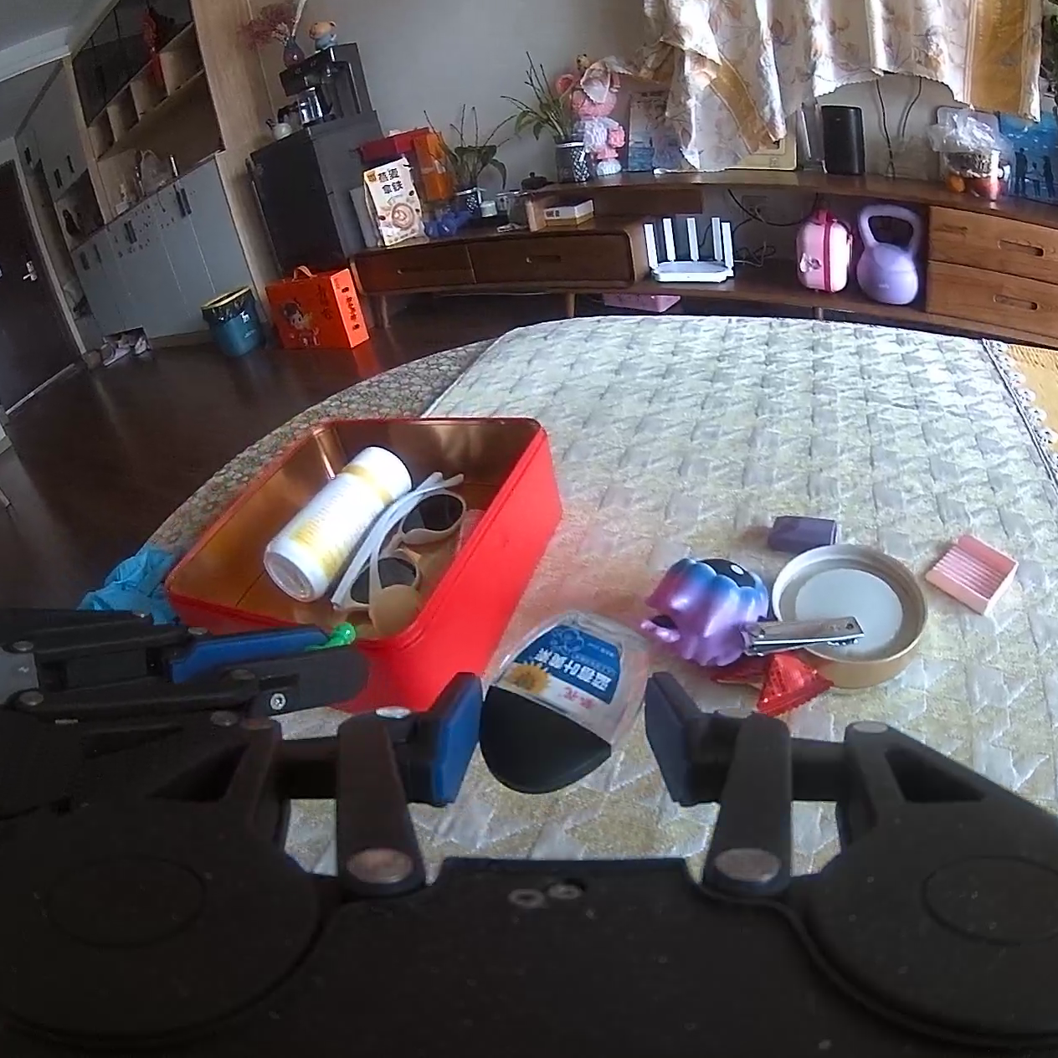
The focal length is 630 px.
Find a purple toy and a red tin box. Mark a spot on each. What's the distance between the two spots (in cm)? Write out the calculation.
Purple toy: at (702, 603), depth ≈ 25.7 cm
Red tin box: at (451, 629), depth ≈ 27.1 cm
Gap in the image plane ≈ 10.9 cm
Depth gap = 27.1 - 25.7 = 1.4 cm
Total distance = √(gap in the image plane² + depth gap²) = √(10.9² + 1.4²) = 11.0 cm
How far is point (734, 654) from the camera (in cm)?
26.1
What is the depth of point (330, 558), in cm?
34.3
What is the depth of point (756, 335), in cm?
56.5
